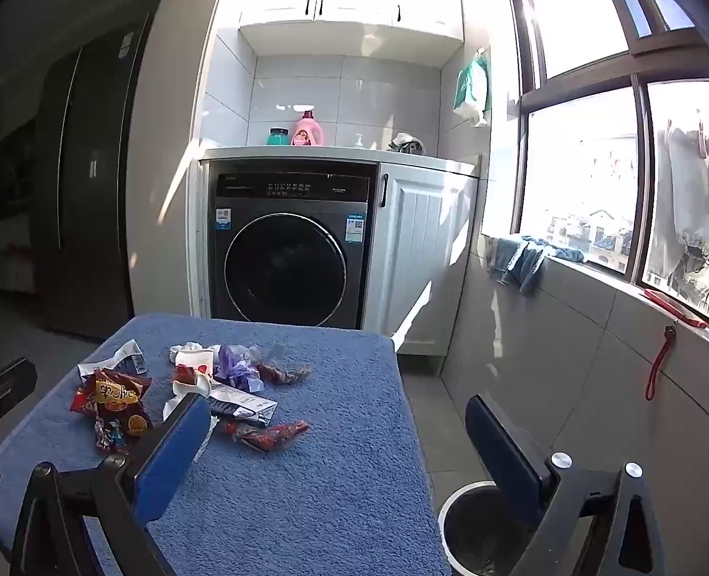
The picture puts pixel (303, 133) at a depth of 150.2 cm.
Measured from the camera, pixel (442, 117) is 153.1 cm away.
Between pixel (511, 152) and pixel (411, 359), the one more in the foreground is pixel (511, 152).
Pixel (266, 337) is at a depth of 58.9 cm.
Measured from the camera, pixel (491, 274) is 98.3 cm away.
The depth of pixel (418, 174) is 109.6 cm.
